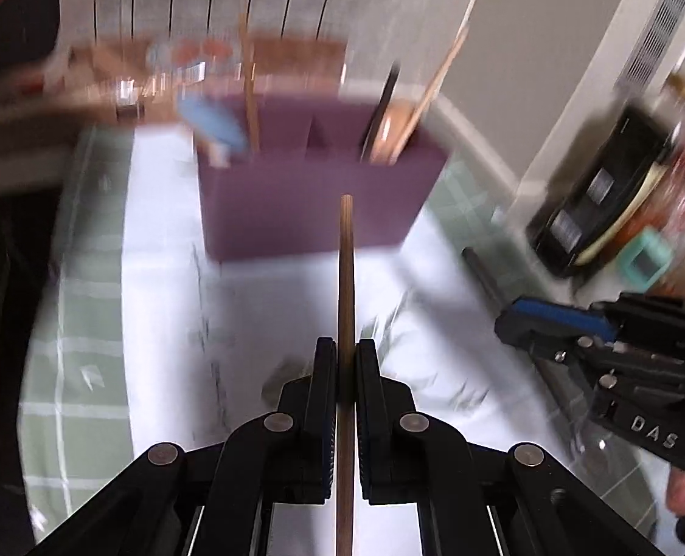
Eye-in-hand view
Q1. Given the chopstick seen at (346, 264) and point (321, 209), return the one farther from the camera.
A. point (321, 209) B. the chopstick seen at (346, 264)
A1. A

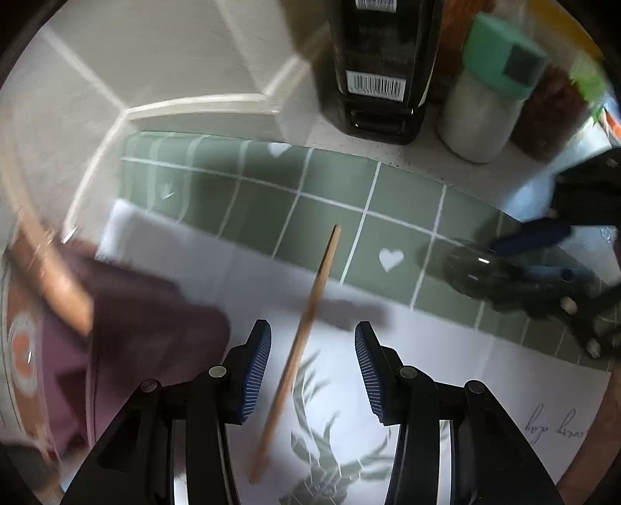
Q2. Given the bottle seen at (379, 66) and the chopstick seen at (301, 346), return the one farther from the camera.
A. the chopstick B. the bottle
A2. A

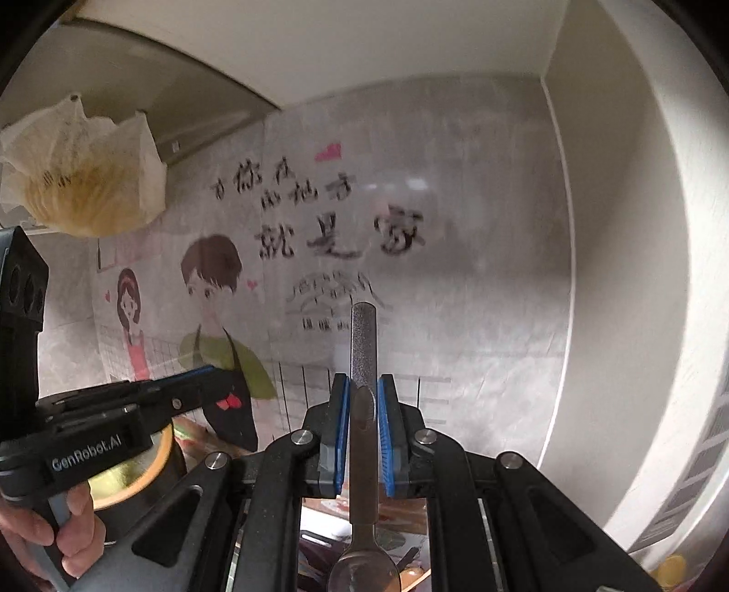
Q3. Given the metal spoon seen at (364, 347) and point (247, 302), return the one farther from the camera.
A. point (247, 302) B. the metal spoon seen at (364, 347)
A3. A

